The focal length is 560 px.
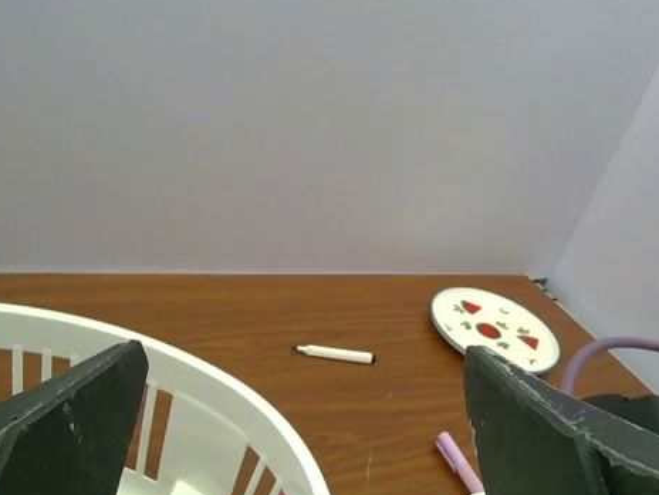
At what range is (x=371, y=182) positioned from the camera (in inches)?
32.95

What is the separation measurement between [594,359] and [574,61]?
466 millimetres

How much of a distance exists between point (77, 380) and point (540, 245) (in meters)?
1.046

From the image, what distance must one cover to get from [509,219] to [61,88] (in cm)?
73.0

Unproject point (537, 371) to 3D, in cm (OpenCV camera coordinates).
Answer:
(29.8, 17.8, 78.1)

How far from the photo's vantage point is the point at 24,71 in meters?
0.599

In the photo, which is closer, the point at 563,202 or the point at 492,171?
the point at 492,171

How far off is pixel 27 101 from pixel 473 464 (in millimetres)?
641

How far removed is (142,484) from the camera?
1.529 ft

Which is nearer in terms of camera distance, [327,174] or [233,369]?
[233,369]

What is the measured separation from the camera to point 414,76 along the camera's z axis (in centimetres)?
76.8

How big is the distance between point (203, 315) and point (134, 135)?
240mm

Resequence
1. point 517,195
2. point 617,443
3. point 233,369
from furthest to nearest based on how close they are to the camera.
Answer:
point 517,195 → point 233,369 → point 617,443

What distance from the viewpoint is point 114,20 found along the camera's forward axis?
604mm

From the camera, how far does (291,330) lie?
744 mm

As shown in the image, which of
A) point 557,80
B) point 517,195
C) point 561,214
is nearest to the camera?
point 557,80

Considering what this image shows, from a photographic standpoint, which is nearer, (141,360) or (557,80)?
(141,360)

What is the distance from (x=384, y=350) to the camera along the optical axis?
0.756 meters

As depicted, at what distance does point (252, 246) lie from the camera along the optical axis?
821mm

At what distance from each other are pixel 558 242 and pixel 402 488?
26.83 inches

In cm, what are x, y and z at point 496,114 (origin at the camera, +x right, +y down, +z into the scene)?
(25.6, -20.3, 85.2)

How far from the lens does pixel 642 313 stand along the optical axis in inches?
36.62

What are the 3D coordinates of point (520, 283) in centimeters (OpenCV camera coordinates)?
(36.2, 6.9, 104.3)
